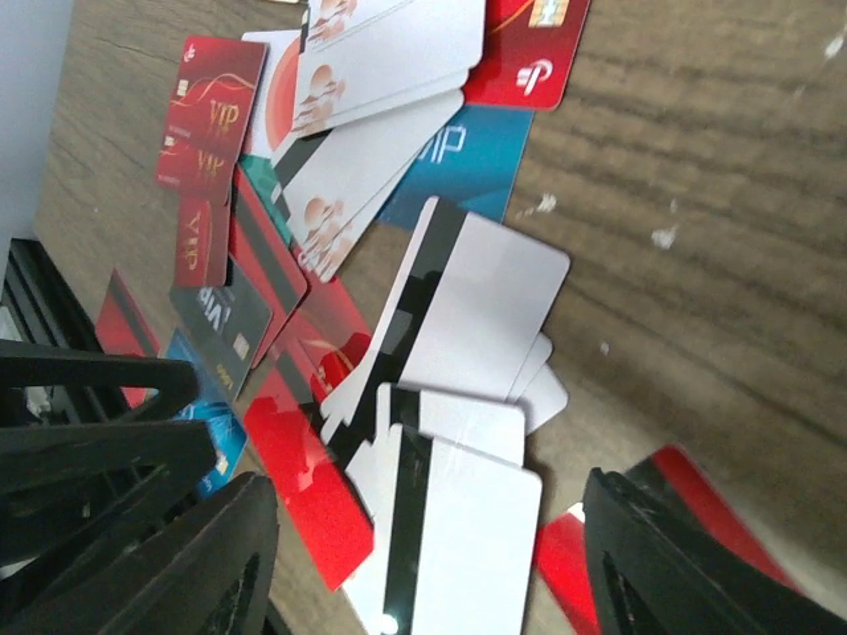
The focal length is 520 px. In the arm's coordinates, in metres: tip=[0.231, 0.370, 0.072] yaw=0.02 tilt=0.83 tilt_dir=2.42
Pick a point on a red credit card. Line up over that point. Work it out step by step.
Red credit card: at (522, 72)
Going straight down, the gripper lands at: (561, 459)
Offset right in the picture ≈ -0.007 m
Offset up in the picture ≈ 0.109 m
Picture right, in the arm's axes = (cos(yaw), sin(yaw)) = (cos(0.02), sin(0.02)) = (1.000, 0.020)
Picture up, in the arm's axes = (-sin(yaw), cos(yaw)) = (-0.020, 1.000)
Move = offset right * picture right + offset up * picture up = -0.007 * (1.000, 0.020) + 0.109 * (-0.020, 1.000) = (-0.009, 0.109) m
New position = tip + move = (0.231, 0.370) + (-0.009, 0.109) = (0.222, 0.479) m
Distance to move = sqrt((-0.009)^2 + 0.109^2) = 0.109 m
Lined up before the move (within 0.02 m)? 0.109 >= 0.02, so no
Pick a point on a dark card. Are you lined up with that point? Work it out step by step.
Dark card: at (225, 318)
Going straight down, the gripper lands at: (561, 459)
Offset right in the picture ≈ -0.166 m
Offset up in the picture ≈ 0.046 m
Picture right, in the arm's axes = (cos(yaw), sin(yaw)) = (cos(0.02), sin(0.02)) = (1.000, 0.020)
Picture up, in the arm's axes = (-sin(yaw), cos(yaw)) = (-0.020, 1.000)
Move = offset right * picture right + offset up * picture up = -0.166 * (1.000, 0.020) + 0.046 * (-0.020, 1.000) = (-0.167, 0.043) m
New position = tip + move = (0.231, 0.370) + (-0.167, 0.043) = (0.064, 0.413) m
Distance to move = sqrt((-0.167)^2 + 0.043^2) = 0.172 m
Lined up (within 0.02 m)? 0.172 >= 0.02, so no
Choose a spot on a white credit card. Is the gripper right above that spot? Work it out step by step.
White credit card: at (428, 40)
Going straight down, the gripper lands at: (561, 459)
Offset right in the picture ≈ -0.037 m
Offset up in the picture ≈ 0.130 m
Picture right, in the arm's axes = (cos(yaw), sin(yaw)) = (cos(0.02), sin(0.02)) = (1.000, 0.020)
Picture up, in the arm's axes = (-sin(yaw), cos(yaw)) = (-0.020, 1.000)
Move = offset right * picture right + offset up * picture up = -0.037 * (1.000, 0.020) + 0.130 * (-0.020, 1.000) = (-0.040, 0.129) m
New position = tip + move = (0.231, 0.370) + (-0.040, 0.129) = (0.191, 0.499) m
Distance to move = sqrt((-0.040)^2 + 0.129^2) = 0.135 m
Lined up (within 0.02 m)? 0.135 >= 0.02, so no
